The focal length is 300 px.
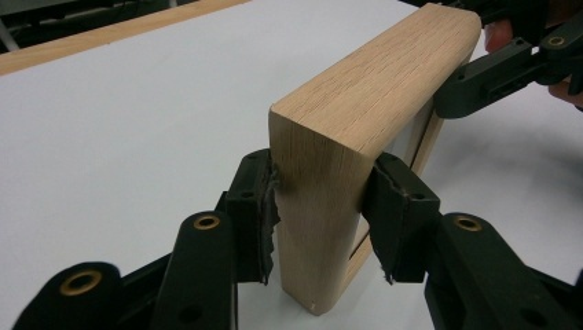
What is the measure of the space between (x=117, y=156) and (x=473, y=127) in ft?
1.017

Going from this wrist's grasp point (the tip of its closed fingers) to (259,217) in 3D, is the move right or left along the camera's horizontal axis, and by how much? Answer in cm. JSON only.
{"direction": "left", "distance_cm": 1.8}

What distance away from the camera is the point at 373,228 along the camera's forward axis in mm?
87

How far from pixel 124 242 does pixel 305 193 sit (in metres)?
0.146

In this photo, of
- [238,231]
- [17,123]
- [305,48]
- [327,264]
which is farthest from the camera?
[305,48]

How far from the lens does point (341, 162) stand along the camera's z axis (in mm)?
78

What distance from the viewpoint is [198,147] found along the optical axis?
24.0cm

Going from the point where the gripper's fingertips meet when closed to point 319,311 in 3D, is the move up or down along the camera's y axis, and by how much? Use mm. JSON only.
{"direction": "down", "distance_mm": 66}

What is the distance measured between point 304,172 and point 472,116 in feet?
0.886

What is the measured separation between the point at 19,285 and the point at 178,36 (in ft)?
0.999

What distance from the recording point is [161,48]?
1.135 feet

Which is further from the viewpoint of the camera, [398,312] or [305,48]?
[305,48]

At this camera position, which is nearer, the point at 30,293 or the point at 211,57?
the point at 30,293

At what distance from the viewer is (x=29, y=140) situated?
0.236 meters

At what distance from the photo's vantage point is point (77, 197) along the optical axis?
203mm

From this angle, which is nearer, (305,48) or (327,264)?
(327,264)

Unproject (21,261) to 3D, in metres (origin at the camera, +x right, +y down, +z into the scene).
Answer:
(-0.156, 0.056, 0.171)

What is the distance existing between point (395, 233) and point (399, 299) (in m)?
0.116

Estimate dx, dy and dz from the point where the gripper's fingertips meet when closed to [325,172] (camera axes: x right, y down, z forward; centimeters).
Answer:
(0.0, -0.5, -3.1)

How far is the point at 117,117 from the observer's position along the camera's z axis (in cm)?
26.0

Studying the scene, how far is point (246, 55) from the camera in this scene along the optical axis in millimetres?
345

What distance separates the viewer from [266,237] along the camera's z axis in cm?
8.3

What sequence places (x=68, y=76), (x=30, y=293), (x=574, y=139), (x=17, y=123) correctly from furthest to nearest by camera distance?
(x=68, y=76) > (x=574, y=139) > (x=17, y=123) > (x=30, y=293)

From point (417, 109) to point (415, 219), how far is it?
0.133 feet

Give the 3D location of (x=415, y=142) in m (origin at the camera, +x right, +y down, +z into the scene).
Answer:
(0.062, -0.011, 0.148)

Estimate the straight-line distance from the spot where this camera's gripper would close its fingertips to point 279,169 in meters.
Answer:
0.024

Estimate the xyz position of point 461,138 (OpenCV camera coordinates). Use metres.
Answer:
(0.152, -0.024, 0.266)
